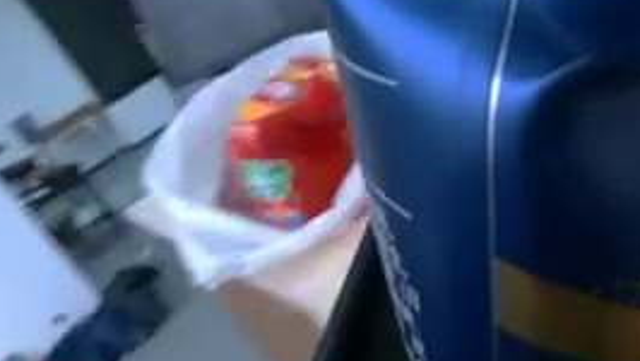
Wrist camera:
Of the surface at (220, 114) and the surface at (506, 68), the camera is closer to the surface at (506, 68).
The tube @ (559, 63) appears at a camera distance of 4.9 cm.
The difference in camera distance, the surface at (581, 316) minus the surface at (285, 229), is -60.6 cm.
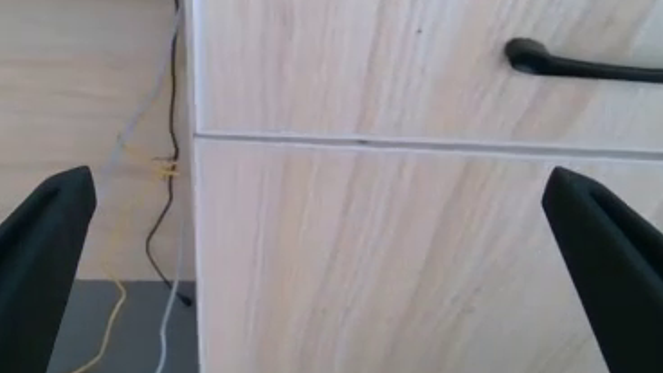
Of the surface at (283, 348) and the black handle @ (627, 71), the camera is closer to the black handle @ (627, 71).
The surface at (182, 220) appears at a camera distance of 102.8 cm.
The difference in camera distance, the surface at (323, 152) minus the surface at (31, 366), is 26.8 cm.
